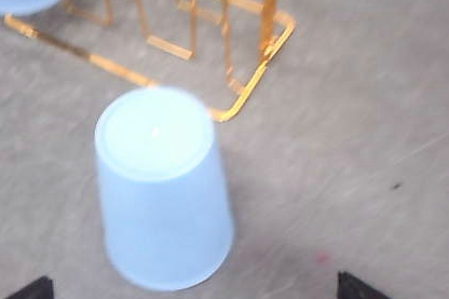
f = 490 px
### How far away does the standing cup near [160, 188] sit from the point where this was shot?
The camera is 8.7 in from the standing cup near [160, 188].

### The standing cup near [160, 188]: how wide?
Maybe 2.6 in.

